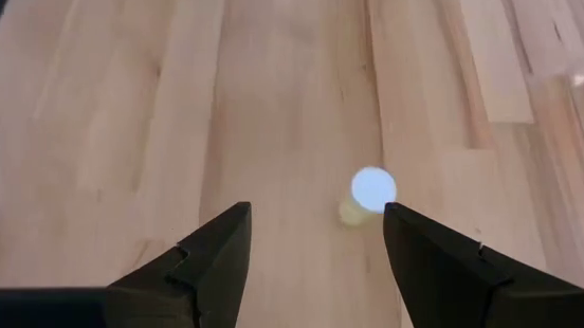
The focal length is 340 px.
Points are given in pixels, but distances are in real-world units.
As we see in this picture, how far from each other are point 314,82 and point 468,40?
157 mm

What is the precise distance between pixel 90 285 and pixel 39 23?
0.786ft

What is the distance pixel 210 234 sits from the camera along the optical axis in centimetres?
8.1

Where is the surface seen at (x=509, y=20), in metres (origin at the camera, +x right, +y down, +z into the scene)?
(0.215, -0.142, 0.336)

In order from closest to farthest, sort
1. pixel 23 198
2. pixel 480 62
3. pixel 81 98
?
pixel 23 198
pixel 81 98
pixel 480 62

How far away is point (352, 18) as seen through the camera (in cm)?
32.6

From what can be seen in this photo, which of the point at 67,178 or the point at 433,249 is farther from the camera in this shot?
the point at 67,178

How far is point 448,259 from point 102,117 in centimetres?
27.8

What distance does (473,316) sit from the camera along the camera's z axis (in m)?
0.065

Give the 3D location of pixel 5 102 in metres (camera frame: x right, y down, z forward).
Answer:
(-0.231, -0.050, 0.273)

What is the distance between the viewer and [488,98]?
0.983 ft

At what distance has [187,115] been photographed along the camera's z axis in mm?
277

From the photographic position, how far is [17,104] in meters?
0.273

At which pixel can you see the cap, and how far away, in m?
[373, 188], 0.200 m

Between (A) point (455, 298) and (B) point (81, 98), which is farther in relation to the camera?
(B) point (81, 98)

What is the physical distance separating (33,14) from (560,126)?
1.568 ft

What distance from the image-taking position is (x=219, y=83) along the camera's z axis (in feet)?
0.953

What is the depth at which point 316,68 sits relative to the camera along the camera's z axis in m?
0.302
